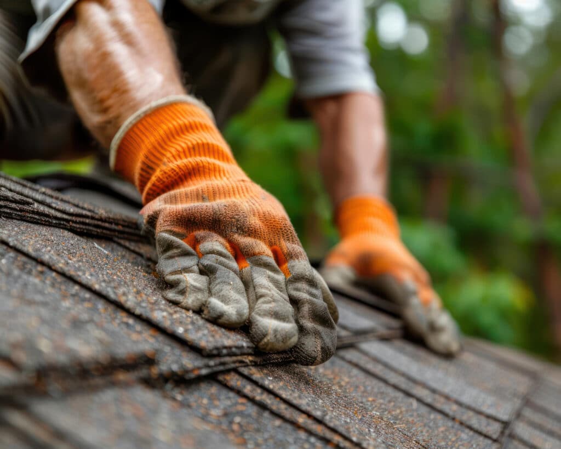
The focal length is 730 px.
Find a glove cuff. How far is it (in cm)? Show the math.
Pixel: (171, 148)
Edge pixels: (112, 149), (228, 147)
Apparent span = sqrt((228 - 112)^2 + (149 - 147)^2) = 116 px
True span ≈ 8.7 cm
Distance = focal length * true span / apparent span = 730 * 8.7 / 116 = 54.7 cm
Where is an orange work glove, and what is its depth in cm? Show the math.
Pixel: (224, 233)
Edge pixels: (136, 114), (318, 361)
Apparent span = sqrt((318 - 136)^2 + (361 - 114)^2) = 307 px
True span ≈ 20.5 cm
Distance = focal length * true span / apparent span = 730 * 20.5 / 307 = 48.7 cm
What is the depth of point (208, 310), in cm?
43.9
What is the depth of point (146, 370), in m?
0.37
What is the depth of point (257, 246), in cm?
48.1
